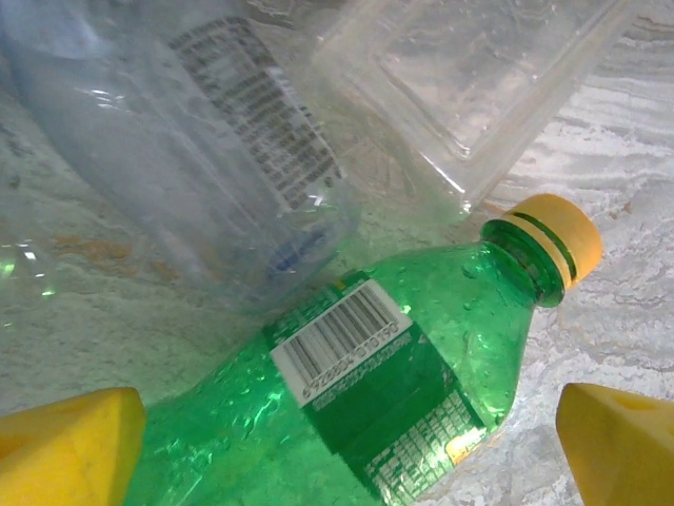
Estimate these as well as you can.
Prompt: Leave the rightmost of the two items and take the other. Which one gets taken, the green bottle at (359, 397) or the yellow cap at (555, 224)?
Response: The green bottle

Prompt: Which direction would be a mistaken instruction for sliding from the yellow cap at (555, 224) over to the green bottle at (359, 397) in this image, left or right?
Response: Right

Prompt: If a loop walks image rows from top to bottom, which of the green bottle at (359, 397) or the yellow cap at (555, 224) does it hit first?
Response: The yellow cap

